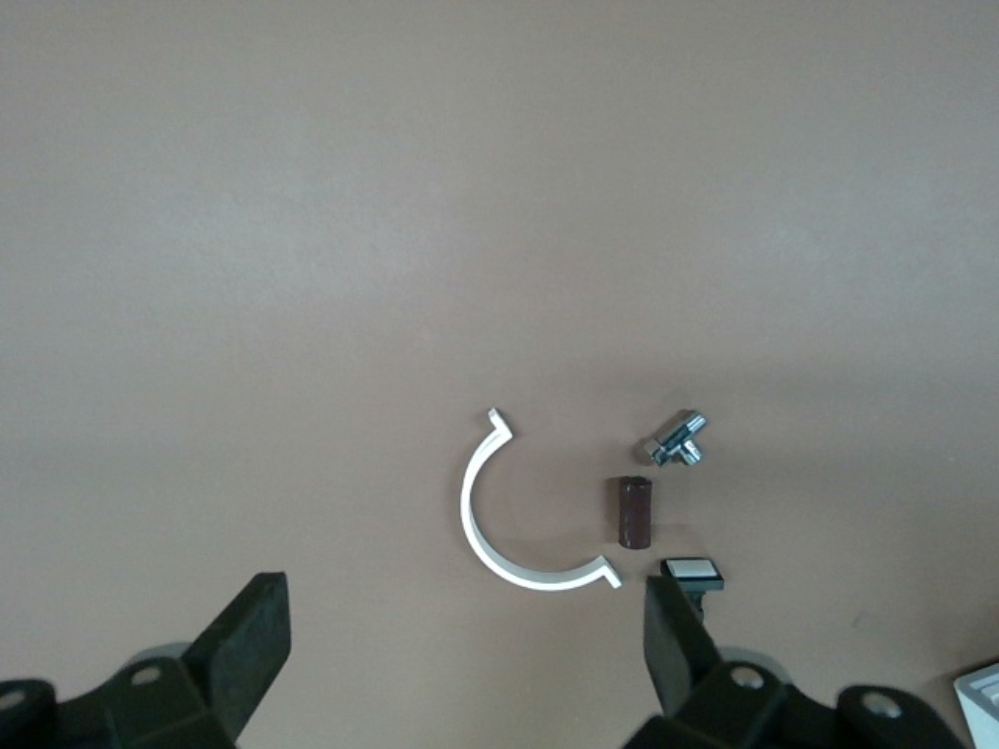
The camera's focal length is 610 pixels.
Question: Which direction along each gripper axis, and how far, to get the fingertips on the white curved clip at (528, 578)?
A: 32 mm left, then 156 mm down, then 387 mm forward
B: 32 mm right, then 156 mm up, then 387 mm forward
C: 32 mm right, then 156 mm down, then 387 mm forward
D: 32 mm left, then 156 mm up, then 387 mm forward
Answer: C

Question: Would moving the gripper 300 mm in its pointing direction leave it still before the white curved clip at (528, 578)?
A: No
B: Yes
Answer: B

